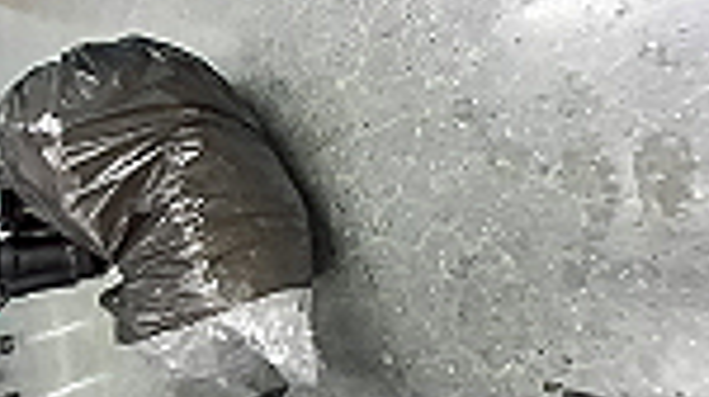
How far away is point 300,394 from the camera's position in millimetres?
446

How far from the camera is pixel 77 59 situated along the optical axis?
309 mm

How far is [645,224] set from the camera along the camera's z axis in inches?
9.45

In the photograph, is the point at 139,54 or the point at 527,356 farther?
the point at 139,54

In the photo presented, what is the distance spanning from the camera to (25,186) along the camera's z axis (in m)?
0.314

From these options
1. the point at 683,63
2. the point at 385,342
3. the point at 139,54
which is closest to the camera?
the point at 683,63

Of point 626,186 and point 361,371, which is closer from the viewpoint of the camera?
point 626,186

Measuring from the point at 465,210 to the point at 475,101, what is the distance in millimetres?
80

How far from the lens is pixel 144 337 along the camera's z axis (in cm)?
32.2

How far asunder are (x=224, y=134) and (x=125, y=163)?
0.067 meters

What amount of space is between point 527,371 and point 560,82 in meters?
0.193

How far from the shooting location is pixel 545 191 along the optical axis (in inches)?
10.90

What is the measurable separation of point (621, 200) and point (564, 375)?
0.118m

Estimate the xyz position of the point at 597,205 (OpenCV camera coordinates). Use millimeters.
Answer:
(149, 4, 257)

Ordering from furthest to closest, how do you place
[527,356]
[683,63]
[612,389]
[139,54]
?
[139,54] > [527,356] > [612,389] > [683,63]

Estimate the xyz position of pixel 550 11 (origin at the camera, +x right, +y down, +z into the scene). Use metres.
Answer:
(0.126, -0.121, 0.273)

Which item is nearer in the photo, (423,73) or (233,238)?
(233,238)

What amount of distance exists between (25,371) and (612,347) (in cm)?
149.9

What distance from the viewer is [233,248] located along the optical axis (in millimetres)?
294

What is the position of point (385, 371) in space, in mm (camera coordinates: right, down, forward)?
(27, 150, 367)

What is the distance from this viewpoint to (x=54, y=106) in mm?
295

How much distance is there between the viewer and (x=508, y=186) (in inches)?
11.53

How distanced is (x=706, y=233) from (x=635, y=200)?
0.037 m
